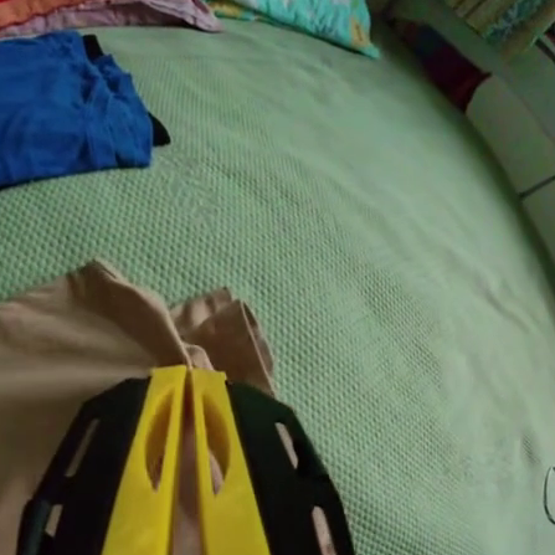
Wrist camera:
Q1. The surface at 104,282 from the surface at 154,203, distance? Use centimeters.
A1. 11

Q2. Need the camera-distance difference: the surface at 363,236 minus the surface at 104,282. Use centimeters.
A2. 21

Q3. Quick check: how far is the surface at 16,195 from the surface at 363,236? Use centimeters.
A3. 39

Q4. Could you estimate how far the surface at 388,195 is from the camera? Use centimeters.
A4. 54

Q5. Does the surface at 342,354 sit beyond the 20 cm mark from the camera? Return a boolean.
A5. true

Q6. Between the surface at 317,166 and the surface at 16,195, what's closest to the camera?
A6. surface at 16,195

